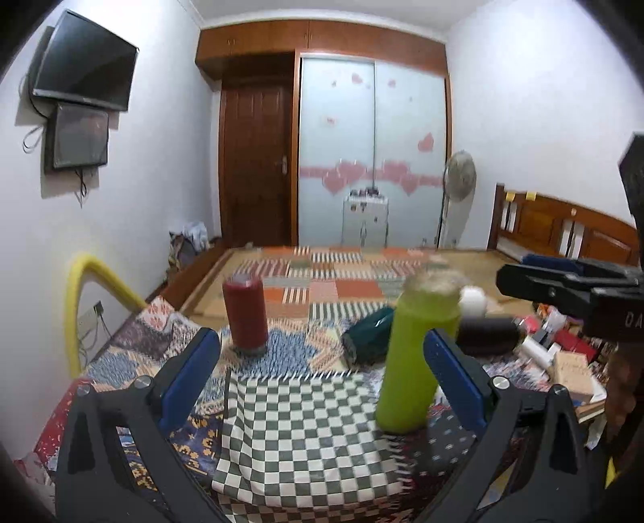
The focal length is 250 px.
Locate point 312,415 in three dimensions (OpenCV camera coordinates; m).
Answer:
(-0.012, 0.190, 0.256)

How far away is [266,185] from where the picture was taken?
272.5 cm

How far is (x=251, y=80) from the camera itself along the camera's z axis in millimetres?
2288

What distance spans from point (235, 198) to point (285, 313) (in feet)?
7.579

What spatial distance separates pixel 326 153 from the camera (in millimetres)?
2110

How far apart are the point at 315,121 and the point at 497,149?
62.55 inches

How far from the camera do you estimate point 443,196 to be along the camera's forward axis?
2.127 meters

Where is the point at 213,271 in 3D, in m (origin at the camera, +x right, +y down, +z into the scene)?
(-0.536, 0.063, 1.142)

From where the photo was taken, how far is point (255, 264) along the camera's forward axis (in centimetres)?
124.9

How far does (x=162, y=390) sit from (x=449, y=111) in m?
2.799

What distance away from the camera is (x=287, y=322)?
1.532 ft

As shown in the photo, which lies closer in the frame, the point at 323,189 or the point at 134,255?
the point at 134,255

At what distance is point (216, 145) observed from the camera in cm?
251.2

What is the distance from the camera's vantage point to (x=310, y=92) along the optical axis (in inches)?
74.91

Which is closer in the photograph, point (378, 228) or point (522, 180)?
point (522, 180)

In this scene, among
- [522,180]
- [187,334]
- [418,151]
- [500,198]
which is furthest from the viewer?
[418,151]

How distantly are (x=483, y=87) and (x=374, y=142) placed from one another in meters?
1.195
